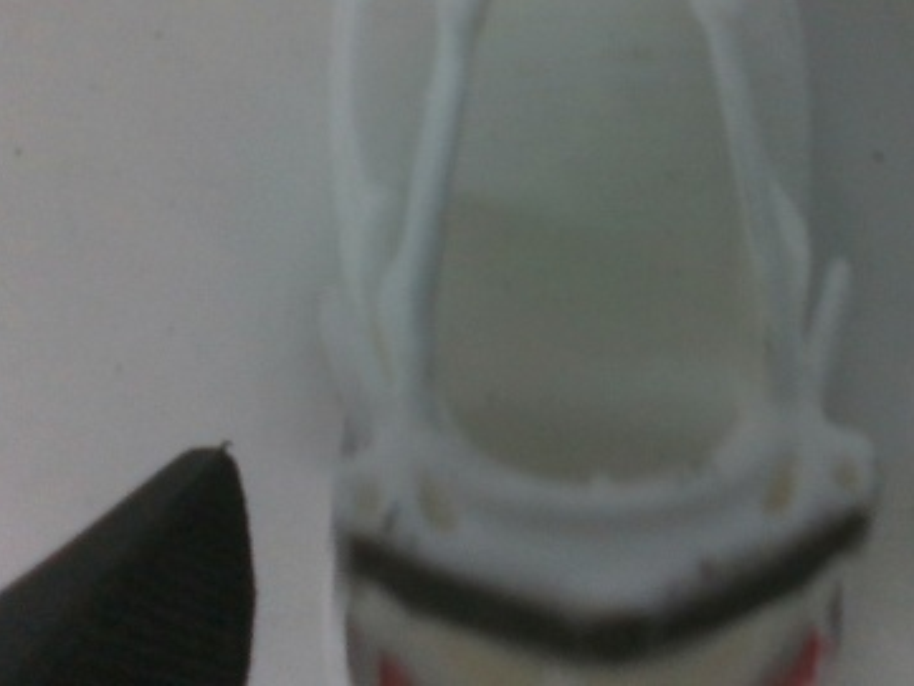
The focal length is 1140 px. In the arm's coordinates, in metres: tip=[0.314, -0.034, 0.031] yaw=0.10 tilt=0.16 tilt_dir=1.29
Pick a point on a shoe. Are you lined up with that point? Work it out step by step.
Shoe: at (586, 256)
Where the gripper would land: (608, 511)
Offset right in the picture: about 0.000 m
Offset up in the picture: about 0.023 m
Picture right, in the arm's axes = (cos(yaw), sin(yaw)) = (cos(0.10), sin(0.10)) = (0.995, 0.100)
Picture up, in the arm's axes = (-sin(yaw), cos(yaw)) = (-0.100, 0.995)
Move = offset right * picture right + offset up * picture up = 0.000 * (0.995, 0.100) + 0.023 * (-0.100, 0.995) = (-0.002, 0.023) m
New position = tip + move = (0.314, -0.034) + (-0.002, 0.023) = (0.312, -0.011) m
Distance to move = sqrt((-0.002)^2 + 0.023^2) = 0.023 m
Lined up (within 0.02 m)? 0.023 >= 0.02, so no
